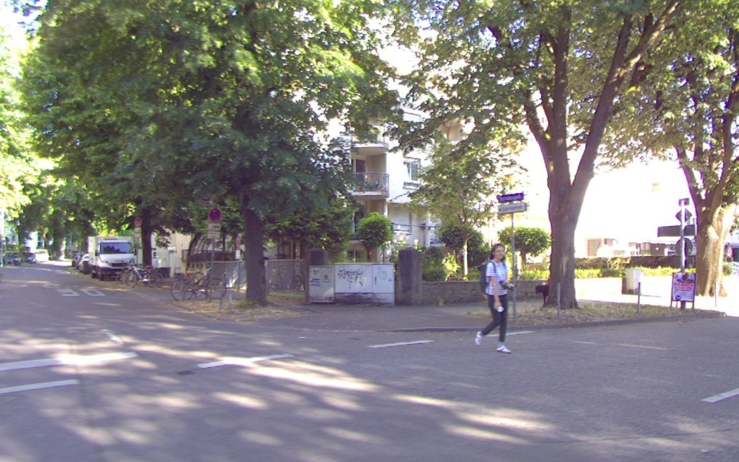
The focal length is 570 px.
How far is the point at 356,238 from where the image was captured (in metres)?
33.5

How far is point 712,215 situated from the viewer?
21885mm

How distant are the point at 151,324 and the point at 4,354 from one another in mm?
3263

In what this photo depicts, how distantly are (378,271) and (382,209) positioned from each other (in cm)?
1764

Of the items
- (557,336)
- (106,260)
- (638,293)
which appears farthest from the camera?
(106,260)

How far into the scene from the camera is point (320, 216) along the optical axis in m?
26.0

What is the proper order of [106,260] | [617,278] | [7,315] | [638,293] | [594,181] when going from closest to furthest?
1. [7,315]
2. [638,293]
3. [617,278]
4. [106,260]
5. [594,181]

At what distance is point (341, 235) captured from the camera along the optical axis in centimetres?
2654

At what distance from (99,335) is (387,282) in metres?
8.29

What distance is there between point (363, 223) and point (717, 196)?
15.3 m

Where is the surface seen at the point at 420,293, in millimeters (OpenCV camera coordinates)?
(1513, 1782, 16856)

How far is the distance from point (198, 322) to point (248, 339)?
2679mm

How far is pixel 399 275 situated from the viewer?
654 inches

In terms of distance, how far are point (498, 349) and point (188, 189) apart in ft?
31.1

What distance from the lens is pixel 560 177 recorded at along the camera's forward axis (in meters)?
16.2

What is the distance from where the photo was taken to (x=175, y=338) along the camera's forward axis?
31.7ft

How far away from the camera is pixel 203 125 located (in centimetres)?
1442

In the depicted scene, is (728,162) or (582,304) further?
(728,162)

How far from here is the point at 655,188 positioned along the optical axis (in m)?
54.0

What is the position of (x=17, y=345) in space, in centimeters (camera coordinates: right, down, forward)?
(-583, 181, 912)

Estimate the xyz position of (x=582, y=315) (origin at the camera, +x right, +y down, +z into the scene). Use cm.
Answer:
(519, 198, 1403)

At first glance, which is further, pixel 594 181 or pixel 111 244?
pixel 594 181

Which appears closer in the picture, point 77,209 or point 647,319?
point 647,319
